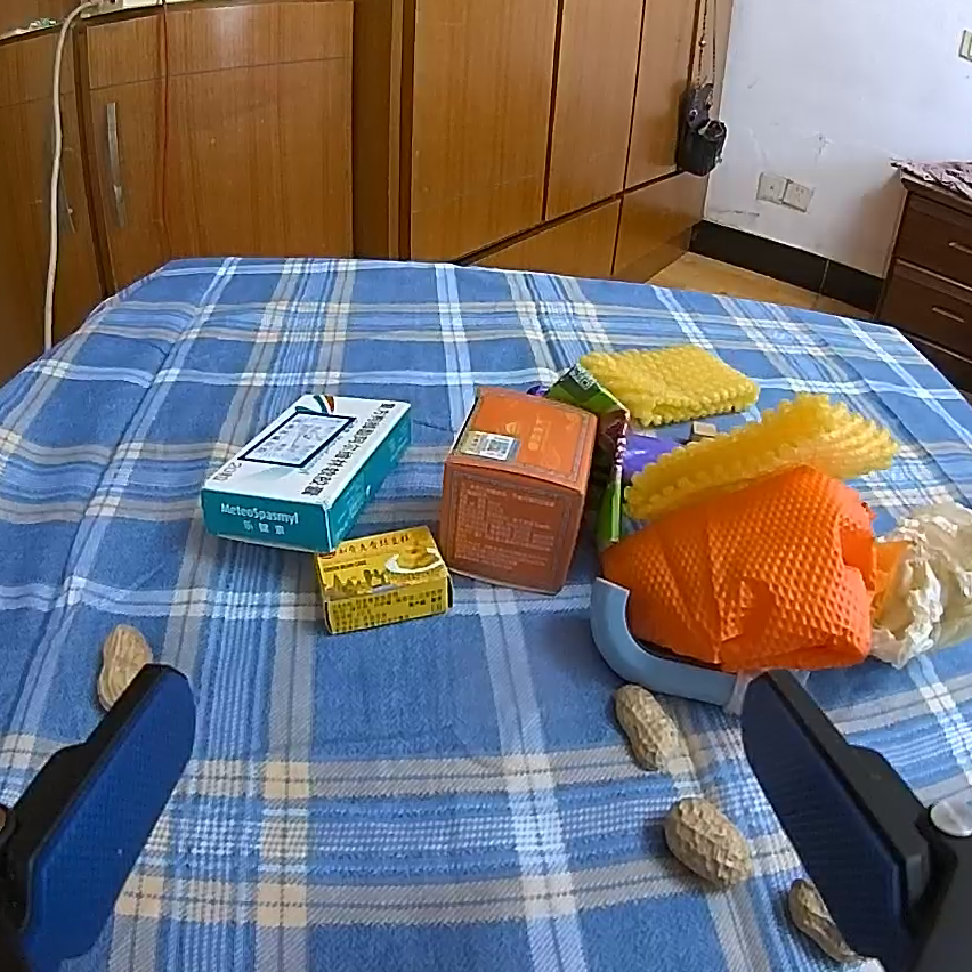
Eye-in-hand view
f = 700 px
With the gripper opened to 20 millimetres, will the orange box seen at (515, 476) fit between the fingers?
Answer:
No.
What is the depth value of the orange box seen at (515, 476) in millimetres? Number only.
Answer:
212
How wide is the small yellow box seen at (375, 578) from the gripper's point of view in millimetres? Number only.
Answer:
40
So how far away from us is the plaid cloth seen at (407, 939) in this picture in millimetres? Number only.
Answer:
143
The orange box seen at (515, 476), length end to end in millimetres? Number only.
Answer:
64
